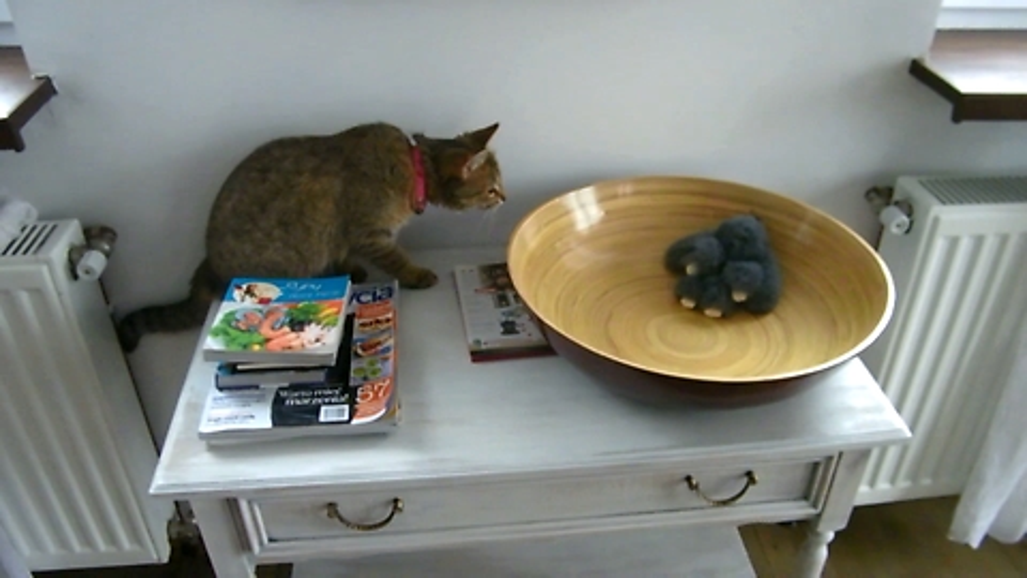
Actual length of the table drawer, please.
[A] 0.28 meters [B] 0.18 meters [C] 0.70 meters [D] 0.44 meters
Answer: C
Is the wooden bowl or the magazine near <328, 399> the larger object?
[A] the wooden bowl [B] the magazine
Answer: A
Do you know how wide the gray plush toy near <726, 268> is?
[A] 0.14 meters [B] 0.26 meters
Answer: A
